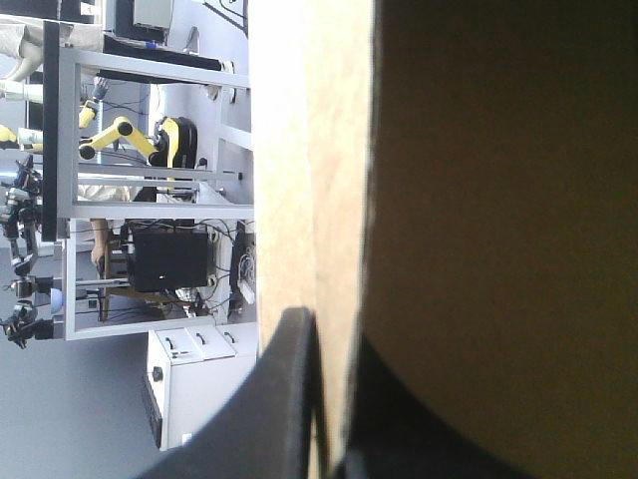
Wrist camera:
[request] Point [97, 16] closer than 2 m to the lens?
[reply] no
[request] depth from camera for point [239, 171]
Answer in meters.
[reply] 2.97 m
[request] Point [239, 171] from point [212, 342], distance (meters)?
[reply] 1.03 m
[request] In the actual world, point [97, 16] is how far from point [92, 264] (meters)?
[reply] 1.54 m
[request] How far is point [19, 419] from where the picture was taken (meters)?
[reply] 2.65 m
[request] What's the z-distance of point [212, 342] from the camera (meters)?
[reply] 2.46 m
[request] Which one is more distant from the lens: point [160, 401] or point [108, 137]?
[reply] point [108, 137]
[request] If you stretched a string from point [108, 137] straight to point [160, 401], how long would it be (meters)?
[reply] 1.92 m
